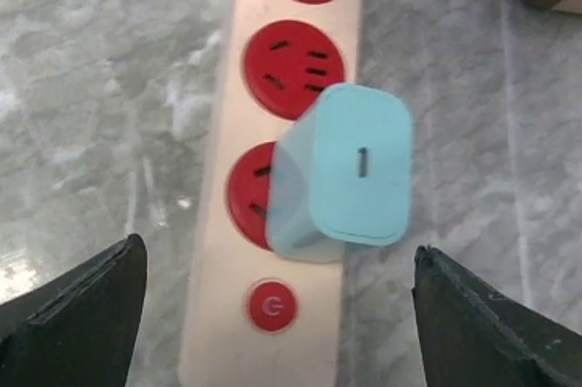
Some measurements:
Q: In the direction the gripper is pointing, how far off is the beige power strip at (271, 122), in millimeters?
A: approximately 65 mm
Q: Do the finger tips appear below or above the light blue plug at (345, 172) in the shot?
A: below
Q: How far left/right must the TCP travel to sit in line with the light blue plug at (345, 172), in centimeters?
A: right by 1.7 cm
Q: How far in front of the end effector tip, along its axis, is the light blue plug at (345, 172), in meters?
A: approximately 0.023 m
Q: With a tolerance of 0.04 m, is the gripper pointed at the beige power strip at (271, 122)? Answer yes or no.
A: yes
